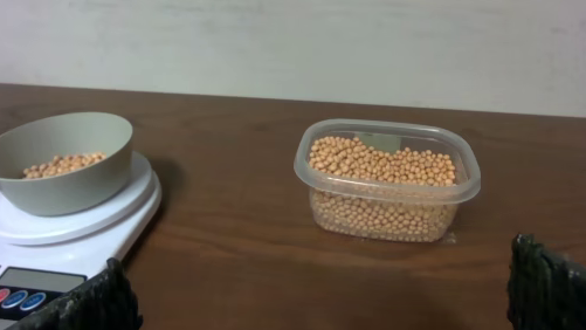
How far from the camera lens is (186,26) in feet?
1.954

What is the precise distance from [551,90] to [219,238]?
0.532 m

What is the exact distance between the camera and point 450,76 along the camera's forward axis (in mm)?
569

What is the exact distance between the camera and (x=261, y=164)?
0.467 meters

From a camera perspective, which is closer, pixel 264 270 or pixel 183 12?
pixel 264 270

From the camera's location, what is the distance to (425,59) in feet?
1.841

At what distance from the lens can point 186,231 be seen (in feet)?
1.209

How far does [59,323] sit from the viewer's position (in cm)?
7.8

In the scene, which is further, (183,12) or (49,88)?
(49,88)

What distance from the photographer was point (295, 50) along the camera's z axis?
588 mm

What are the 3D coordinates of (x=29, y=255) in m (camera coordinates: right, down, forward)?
(-0.210, 0.072, 0.312)

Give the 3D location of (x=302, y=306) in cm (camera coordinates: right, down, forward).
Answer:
(0.8, 10.8, 29.5)

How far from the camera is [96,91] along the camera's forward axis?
67.2 centimetres

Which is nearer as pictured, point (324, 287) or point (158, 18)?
point (324, 287)

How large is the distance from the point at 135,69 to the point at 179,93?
8.3 cm

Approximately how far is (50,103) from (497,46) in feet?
2.309

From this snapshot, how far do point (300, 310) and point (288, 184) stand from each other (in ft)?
0.541

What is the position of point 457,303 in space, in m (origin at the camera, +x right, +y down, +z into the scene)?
(0.129, 0.108, 0.293)

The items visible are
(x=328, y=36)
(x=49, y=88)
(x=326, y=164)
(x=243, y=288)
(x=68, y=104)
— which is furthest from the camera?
(x=49, y=88)

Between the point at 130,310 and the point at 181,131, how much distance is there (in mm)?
462

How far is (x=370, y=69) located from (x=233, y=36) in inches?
8.67

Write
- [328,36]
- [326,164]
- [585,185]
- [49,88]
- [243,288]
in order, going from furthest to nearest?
[49,88]
[328,36]
[585,185]
[326,164]
[243,288]

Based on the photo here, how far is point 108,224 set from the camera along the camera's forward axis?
1.088 ft
